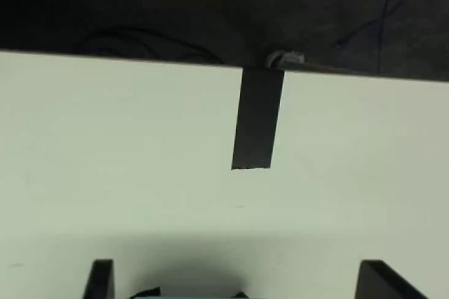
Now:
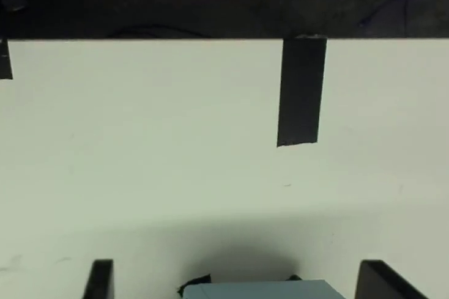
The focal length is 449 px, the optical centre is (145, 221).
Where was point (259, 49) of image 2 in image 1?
[219, 77]
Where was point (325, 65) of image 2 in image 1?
[282, 96]
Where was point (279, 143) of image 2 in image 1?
[234, 166]
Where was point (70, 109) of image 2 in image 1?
[30, 120]
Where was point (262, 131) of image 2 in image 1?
[218, 154]
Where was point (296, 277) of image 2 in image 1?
[243, 295]
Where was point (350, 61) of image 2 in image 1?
[307, 94]
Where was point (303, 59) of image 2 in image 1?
[261, 89]
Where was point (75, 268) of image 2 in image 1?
[28, 273]
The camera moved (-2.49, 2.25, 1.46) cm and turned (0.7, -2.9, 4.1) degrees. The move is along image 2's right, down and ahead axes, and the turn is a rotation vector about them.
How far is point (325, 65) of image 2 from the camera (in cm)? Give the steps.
Match in image 1: (282, 96)
Lens distortion: small
Without the rotation = (282, 96) rotated by (-0.7, 2.9, -4.1) degrees = (297, 89)
Parallax in x = 297 - 325 = -28 px
Pixels from centre = 297 - 145 = 152 px
Depth = (focal length * move right - pixels from centre * move ahead) / parallax = (449 * (-2.49) - 152 * 1.46) / (-28) = (-1118.01 - 221.92) / (-28) = -1339.93 / (-28) = 47.9 cm
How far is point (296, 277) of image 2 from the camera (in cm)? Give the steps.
Match in image 1: (243, 295)
Lens distortion: small
Without the rotation = (243, 295) rotated by (-0.7, 2.9, -4.1) degrees = (273, 293)
Parallax in x = 273 - 296 = -23 px
Pixels from centre = 273 - 145 = 128 px
Depth = (focal length * move right - pixels from centre * move ahead) / parallax = (449 * (-2.49) - 128 * 1.46) / (-23) = (-1118.01 - 186.88) / (-23) = -1304.89 / (-23) = 56.7 cm
